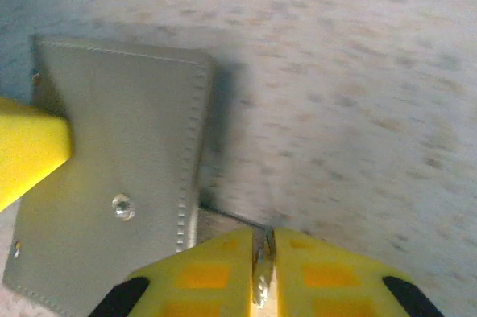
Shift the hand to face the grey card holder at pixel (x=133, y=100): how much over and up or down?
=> Left: 4.1cm, up: 3.6cm.
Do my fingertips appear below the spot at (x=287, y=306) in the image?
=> No.
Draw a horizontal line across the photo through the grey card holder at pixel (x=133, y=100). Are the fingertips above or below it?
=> Below.
